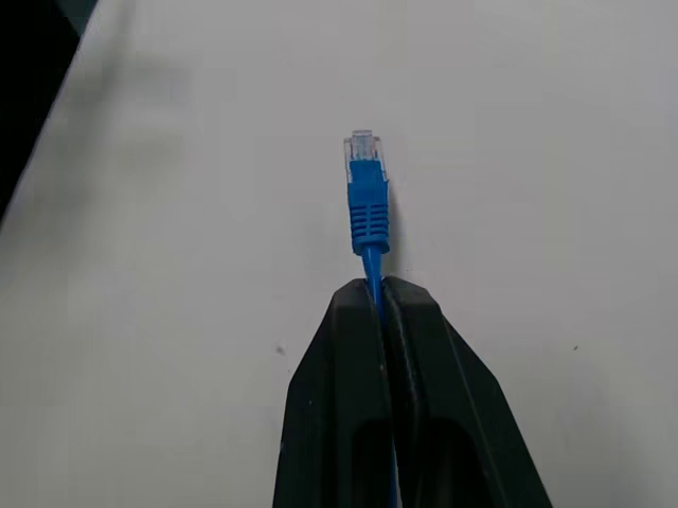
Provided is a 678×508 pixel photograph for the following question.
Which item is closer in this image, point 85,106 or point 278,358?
point 278,358

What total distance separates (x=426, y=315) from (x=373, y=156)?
76mm

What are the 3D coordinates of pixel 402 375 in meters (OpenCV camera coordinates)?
(0.011, 0.020, 0.067)

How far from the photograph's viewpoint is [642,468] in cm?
9.4

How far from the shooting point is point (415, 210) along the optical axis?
0.136m

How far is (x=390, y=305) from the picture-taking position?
0.080 meters

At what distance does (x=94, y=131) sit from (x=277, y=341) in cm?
13.0

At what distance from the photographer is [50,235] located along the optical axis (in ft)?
0.483

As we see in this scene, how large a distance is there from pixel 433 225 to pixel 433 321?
6.5cm

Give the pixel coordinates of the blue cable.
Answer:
(367, 201)

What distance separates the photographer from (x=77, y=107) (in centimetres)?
18.6

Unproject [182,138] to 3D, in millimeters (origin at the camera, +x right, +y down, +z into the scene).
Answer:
(-61, -47, 169)

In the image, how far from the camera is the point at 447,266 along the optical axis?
0.125 m

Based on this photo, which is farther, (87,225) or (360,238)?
(87,225)

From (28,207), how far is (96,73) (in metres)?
0.082

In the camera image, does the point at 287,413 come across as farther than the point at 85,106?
No

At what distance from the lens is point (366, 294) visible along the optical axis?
8.5 cm

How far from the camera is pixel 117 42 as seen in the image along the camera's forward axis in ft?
0.689
